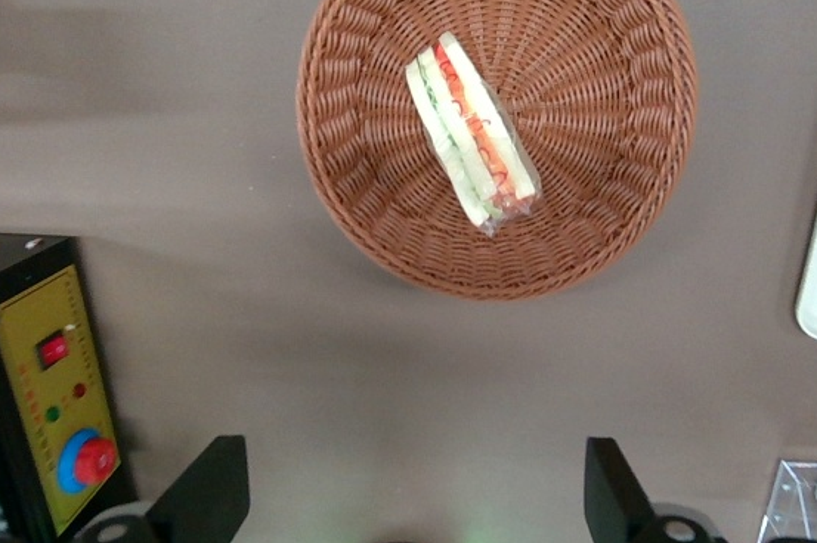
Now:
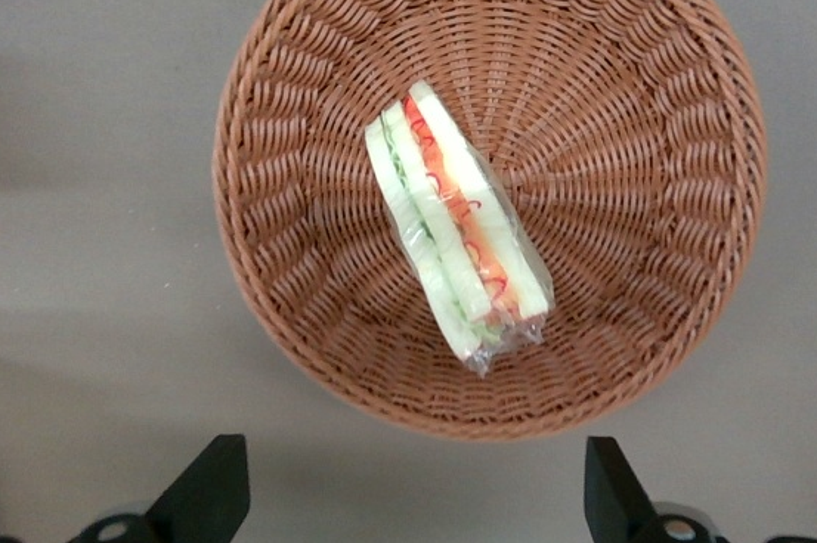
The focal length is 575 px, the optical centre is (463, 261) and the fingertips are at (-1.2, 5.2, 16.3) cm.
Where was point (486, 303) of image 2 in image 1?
[493, 188]
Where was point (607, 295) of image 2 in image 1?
[584, 197]
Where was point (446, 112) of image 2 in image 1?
[466, 56]
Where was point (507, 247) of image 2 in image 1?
[508, 151]
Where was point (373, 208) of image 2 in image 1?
[409, 128]
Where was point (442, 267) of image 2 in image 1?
[463, 165]
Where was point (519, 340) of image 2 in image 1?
[515, 212]
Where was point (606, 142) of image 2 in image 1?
[584, 79]
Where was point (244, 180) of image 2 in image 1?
[318, 105]
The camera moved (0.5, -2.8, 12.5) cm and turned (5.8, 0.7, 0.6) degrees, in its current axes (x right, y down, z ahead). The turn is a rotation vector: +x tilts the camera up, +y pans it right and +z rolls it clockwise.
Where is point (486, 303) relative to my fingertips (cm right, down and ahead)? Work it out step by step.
Same point in image 1: (493, 188)
Lens distortion: small
Corrected for the turn = (493, 188) rotated by (-5.8, -0.7, -0.6) degrees = (485, 246)
Parallax in y = 246 - 303 = -57 px
Pixels from centre = 246 - 261 = -15 px
Depth = (focal length * move down - pixels from centre * move ahead) / parallax = (575 * (-2.8) - (-15) * 12.5) / (-57) = (-1610 - (-187.5)) / (-57) = -1422.5 / (-57) = 25.0 cm
Right of the camera = (x - centre x) * depth / focal length = (486 - 463) * 25.0 / 575 = 1.0 cm
Down from the camera = (y - centre y) * depth / focal length = (303 - 261) * 25.0 / 575 = 1.8 cm
From the fingertips = (right, down, depth) - fingertips = (1.0, 1.8, 25.0) - (-1.2, 5.2, 16.3) = (2.2, -3.4, 8.7) cm
Between the fingers? no
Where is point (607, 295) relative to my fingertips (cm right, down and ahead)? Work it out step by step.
Same point in image 1: (584, 197)
Lens distortion: small
Corrected for the turn = (584, 197) rotated by (-5.8, -0.7, -0.6) degrees = (576, 254)
Parallax in y = 254 - 295 = -41 px
Pixels from centre = 254 - 261 = -7 px
Depth = (focal length * move down - pixels from centre * move ahead) / parallax = (575 * (-2.8) - (-7) * 12.5) / (-41) = (-1610 - (-87.5)) / (-41) = -1522.5 / (-41) = 37.1 cm
Right of the camera = (x - centre x) * depth / focal length = (607 - 463) * 37.1 / 575 = 9.3 cm
Down from the camera = (y - centre y) * depth / focal length = (295 - 261) * 37.1 / 575 = 2.2 cm
From the fingertips = (right, down, depth) - fingertips = (9.3, 2.2, 37.1) - (-1.2, 5.2, 16.3) = (10.5, -3.0, 20.8) cm
Between the fingers? no
